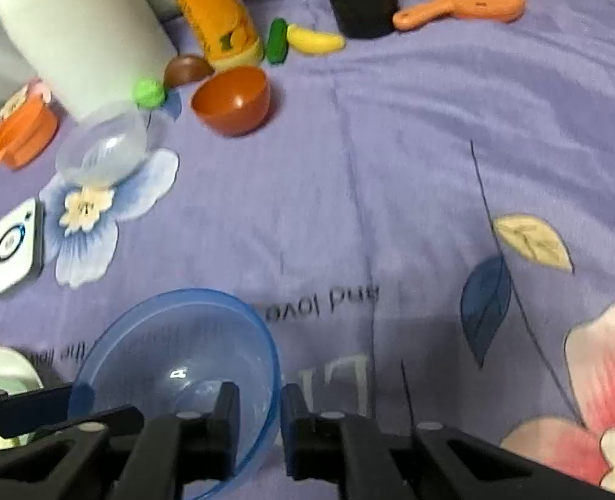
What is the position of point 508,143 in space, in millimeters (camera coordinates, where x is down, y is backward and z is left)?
(-74, -279, -138)

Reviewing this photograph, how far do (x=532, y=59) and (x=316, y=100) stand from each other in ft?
0.617

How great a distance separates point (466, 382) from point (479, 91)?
22.2 cm

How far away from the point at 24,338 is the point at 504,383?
343mm

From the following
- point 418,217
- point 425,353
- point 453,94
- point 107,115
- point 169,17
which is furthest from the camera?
point 169,17

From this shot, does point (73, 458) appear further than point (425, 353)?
No

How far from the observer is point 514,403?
19.4cm

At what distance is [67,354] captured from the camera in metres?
0.284

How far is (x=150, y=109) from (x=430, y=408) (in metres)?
0.379

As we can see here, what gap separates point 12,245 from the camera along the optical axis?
349 mm

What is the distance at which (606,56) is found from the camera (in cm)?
30.0

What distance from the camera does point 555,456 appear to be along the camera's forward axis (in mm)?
174

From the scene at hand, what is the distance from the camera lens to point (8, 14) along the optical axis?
313 millimetres

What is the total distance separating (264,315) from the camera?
0.854 ft

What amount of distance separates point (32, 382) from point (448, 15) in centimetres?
46.6

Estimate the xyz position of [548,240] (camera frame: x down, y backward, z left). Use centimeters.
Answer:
(-0.8, -23.4, -14.0)

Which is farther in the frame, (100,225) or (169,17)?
(169,17)

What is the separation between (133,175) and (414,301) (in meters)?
0.265

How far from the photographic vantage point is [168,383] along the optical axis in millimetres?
179

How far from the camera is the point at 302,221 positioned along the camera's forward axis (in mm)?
291

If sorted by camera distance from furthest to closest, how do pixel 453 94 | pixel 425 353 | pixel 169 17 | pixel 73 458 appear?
pixel 169 17, pixel 453 94, pixel 425 353, pixel 73 458

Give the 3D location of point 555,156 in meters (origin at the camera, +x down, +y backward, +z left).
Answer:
(-0.065, -0.263, -0.167)

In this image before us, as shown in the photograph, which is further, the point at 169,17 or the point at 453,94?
the point at 169,17
